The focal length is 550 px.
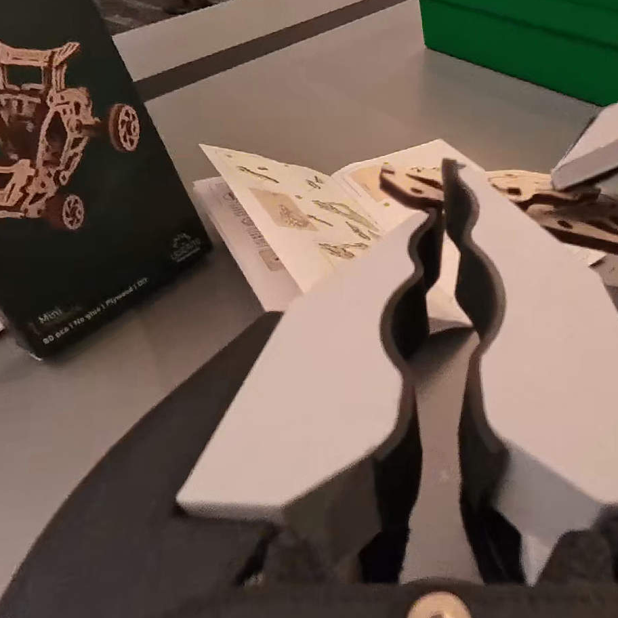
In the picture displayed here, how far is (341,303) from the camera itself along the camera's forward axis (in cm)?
9.6

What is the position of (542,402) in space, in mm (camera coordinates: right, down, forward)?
(33, 13, 72)

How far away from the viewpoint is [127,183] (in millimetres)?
280

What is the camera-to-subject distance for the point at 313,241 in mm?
259

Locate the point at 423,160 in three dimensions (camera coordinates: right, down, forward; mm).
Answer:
(80, -105, 362)

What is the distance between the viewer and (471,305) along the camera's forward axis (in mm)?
101

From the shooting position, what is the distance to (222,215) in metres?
0.304

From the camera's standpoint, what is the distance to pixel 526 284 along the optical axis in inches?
3.57

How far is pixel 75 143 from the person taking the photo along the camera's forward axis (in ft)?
0.861

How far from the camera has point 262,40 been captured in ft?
1.891

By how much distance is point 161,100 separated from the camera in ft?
1.610

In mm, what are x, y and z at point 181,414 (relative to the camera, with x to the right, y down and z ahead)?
(-16, 13, 82)
